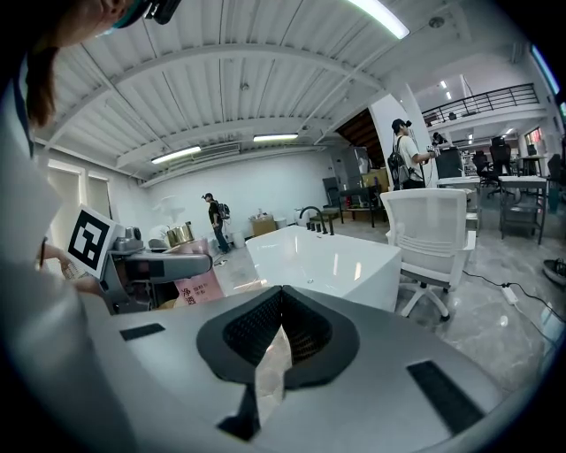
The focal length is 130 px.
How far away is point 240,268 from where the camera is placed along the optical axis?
7.551 feet

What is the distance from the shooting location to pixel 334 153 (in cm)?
507.4

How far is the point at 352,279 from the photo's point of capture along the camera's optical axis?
2.894ft

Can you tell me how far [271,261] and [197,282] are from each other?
5.216 feet

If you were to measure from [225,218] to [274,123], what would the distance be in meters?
2.75

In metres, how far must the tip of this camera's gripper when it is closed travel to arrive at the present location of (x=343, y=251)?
0.99

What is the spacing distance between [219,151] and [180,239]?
382.5 cm

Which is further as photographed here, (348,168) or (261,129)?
(348,168)

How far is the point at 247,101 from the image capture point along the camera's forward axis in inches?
73.67

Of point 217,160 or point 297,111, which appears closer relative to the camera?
point 297,111

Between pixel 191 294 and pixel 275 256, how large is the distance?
160.1 centimetres

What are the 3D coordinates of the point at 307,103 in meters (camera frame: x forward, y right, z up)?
(2.290, 0.501, 2.566)

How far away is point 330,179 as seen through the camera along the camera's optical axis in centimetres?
495.3

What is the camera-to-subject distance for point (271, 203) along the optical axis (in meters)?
4.33

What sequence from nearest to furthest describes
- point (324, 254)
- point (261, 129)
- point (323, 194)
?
point (324, 254), point (261, 129), point (323, 194)

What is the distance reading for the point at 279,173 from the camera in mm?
4376

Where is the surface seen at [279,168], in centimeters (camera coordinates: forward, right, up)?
(436.6, -14.0, 186.3)

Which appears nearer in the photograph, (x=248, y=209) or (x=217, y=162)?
(x=217, y=162)

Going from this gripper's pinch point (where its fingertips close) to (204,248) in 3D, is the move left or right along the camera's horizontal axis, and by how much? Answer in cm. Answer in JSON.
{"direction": "left", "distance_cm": 10.8}

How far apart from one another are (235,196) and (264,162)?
149.8 cm

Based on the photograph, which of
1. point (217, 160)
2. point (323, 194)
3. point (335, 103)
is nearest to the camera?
point (335, 103)

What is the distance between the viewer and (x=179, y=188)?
133.02 inches

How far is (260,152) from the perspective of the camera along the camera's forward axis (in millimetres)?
3773

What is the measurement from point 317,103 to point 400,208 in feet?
10.16

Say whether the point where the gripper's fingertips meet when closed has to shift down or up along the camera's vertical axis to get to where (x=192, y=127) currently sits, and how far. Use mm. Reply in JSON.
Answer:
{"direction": "up", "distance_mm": 1997}

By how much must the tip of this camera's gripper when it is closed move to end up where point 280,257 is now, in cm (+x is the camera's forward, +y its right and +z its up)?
(163.3, -3.6, -39.8)

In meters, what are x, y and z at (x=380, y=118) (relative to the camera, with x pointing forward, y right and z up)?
(2.140, 2.174, 2.363)
